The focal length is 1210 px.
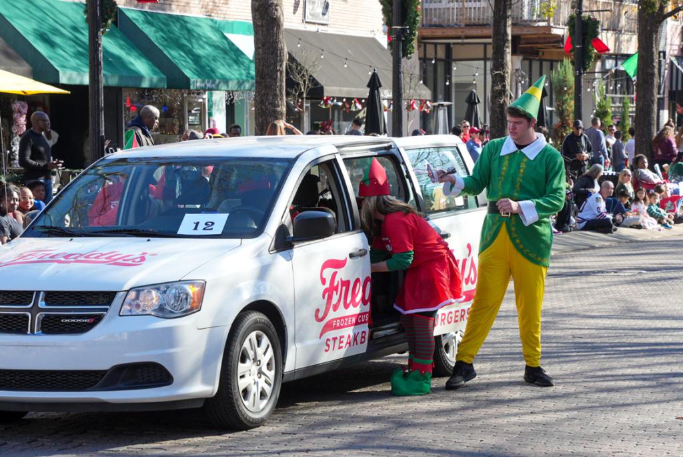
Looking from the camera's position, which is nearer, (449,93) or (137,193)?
(137,193)

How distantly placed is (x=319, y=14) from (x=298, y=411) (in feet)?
76.8

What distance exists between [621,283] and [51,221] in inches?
346

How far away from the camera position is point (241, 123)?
1076 inches

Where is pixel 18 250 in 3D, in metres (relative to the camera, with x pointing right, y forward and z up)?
(-1.86, 7.00, -0.13)

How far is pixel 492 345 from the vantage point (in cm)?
1020

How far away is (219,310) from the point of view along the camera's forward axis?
6.45 meters

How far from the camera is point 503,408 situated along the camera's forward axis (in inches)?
298

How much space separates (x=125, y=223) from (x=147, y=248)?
23.0 inches

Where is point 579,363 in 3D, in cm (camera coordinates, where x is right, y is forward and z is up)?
(180, 920, -103)

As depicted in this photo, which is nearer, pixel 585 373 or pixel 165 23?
pixel 585 373

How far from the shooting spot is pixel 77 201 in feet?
25.1

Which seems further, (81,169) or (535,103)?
(81,169)

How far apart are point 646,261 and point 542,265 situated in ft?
30.8

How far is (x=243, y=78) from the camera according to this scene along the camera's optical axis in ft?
81.9

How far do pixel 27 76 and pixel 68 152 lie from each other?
311cm

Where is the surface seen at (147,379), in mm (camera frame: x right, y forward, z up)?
(-1021, 6367, -792)

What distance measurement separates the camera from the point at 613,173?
25594 millimetres

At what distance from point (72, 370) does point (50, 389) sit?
0.19 metres

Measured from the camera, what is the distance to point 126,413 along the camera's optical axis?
7434 millimetres

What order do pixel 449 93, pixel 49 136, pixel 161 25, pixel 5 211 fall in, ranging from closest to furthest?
pixel 5 211 < pixel 49 136 < pixel 161 25 < pixel 449 93

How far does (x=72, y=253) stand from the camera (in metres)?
6.74

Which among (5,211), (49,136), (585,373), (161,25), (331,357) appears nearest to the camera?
(331,357)
